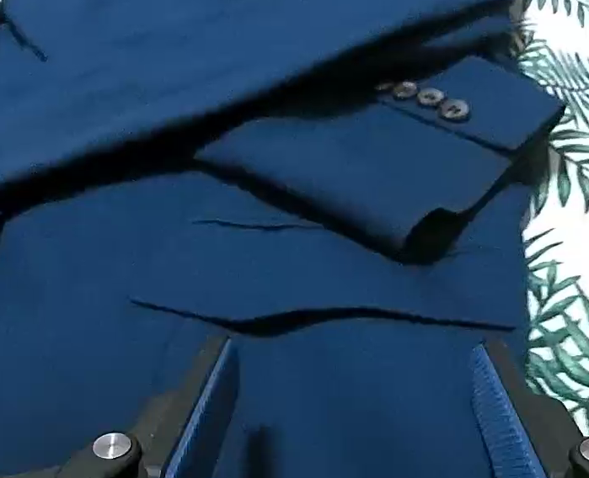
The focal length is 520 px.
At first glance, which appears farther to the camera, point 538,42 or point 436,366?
point 538,42

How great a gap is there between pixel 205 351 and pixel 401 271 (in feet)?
0.24

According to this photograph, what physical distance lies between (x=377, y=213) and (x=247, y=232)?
4.9 centimetres

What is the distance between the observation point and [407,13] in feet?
0.78

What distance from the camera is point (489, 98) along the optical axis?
0.22 meters

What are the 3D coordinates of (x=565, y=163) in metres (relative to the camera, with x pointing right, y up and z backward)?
(0.133, 0.037, -0.228)

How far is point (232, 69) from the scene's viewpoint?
0.25 m

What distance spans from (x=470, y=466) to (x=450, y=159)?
0.12 m

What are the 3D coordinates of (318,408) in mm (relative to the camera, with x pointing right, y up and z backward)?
(6, -46, -137)

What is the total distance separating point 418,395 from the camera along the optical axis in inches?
5.10

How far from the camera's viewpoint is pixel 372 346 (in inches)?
5.56

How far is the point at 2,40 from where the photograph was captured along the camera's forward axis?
1.185ft

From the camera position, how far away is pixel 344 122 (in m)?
0.22

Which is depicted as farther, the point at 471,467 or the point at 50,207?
the point at 50,207

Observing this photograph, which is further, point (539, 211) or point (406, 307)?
point (539, 211)

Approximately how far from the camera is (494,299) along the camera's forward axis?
150mm

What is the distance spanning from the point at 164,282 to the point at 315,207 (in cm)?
5.9

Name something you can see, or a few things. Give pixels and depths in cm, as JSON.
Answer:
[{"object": "blue jacket", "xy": [163, 77], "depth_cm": 26.7}]
